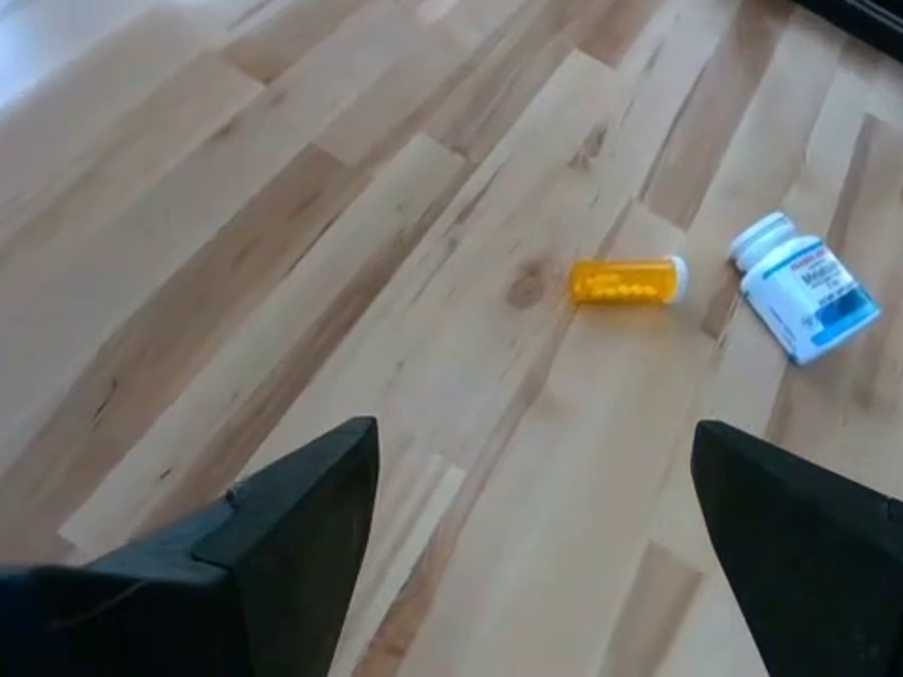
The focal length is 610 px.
what's the forward distance to the orange bottle from the fingertips along the approach axis
23.8 centimetres
gripper to the orange bottle: go left or go right?
Right
